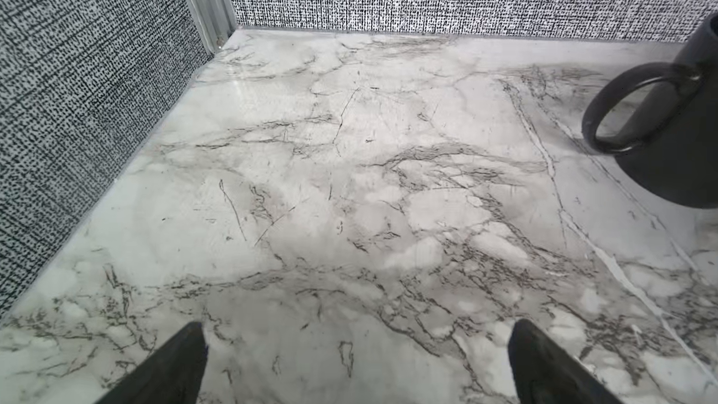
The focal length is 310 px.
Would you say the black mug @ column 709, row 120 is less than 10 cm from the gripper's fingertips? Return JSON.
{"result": false}
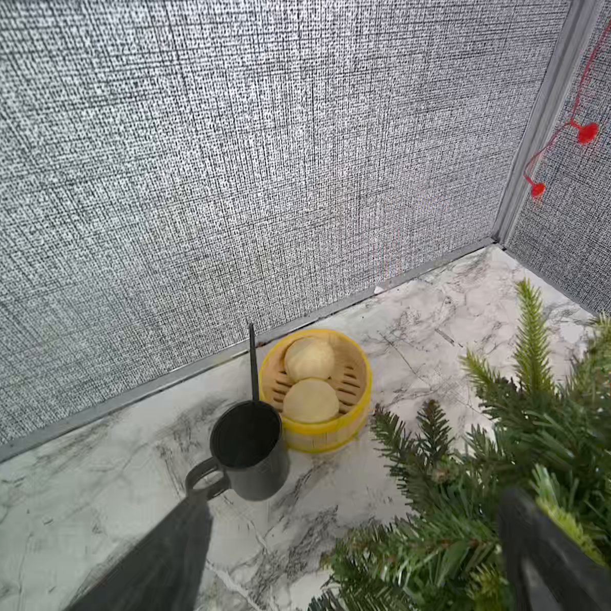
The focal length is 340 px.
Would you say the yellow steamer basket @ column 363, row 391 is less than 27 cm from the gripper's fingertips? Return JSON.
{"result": false}
